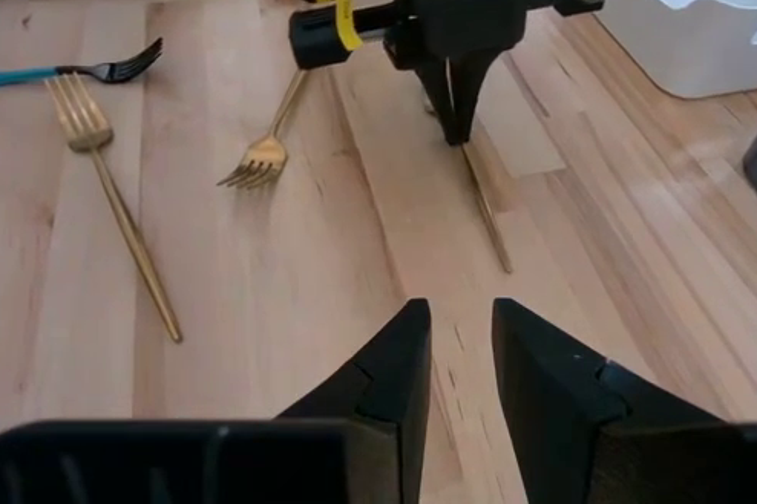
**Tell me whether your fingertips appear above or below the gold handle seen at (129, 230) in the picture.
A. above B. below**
B

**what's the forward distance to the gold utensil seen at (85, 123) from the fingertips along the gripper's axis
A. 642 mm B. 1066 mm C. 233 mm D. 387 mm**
C

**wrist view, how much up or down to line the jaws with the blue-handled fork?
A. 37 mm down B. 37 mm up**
B

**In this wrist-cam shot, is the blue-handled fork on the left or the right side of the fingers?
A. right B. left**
B

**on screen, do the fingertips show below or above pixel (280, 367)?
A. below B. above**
B

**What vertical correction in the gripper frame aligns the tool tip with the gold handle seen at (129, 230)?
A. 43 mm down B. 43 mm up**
A

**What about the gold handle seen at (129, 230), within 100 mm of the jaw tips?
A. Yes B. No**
B

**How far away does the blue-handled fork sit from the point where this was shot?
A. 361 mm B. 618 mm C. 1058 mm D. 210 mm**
A

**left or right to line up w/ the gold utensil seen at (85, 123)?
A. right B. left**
B

